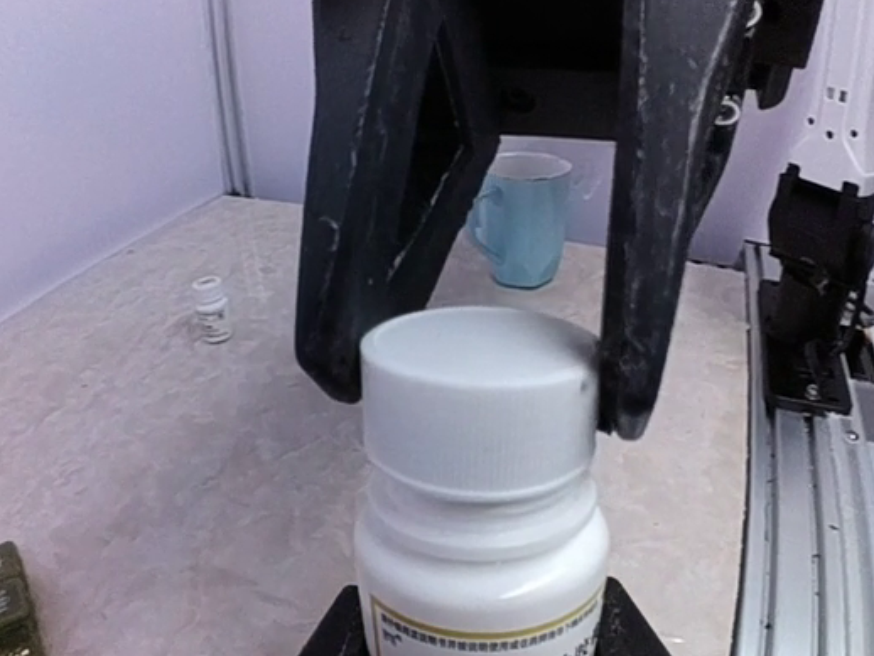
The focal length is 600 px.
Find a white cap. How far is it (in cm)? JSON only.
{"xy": [478, 392], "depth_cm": 5.6}
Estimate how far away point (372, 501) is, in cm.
6.6
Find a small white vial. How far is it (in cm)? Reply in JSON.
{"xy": [211, 304], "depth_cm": 46.1}
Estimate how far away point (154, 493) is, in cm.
32.6
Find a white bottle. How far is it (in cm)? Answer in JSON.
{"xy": [481, 532], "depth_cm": 6.0}
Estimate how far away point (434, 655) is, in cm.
6.1
